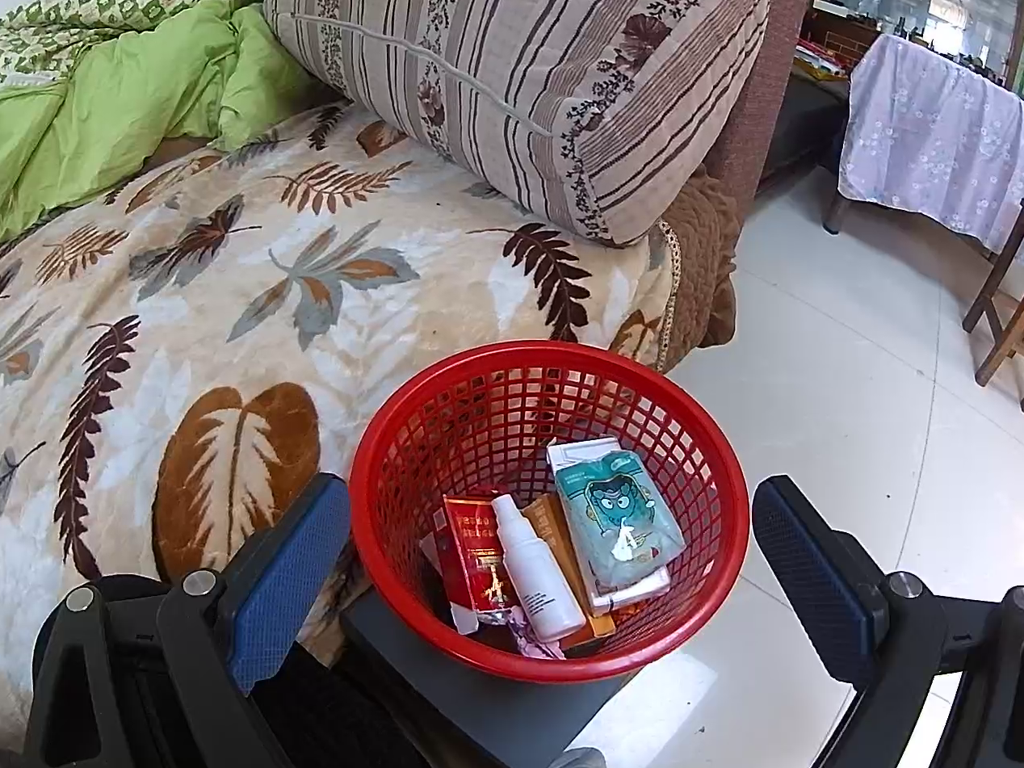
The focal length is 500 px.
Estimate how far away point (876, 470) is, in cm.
79.1
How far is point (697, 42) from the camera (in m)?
0.30
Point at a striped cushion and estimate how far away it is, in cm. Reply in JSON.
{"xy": [530, 26], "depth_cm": 34.8}
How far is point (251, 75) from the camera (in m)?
0.57
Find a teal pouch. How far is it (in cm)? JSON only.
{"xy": [619, 527], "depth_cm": 26.2}
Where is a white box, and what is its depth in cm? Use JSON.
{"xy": [578, 451], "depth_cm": 32.0}
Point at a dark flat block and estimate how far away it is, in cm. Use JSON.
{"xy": [481, 697], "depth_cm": 28.8}
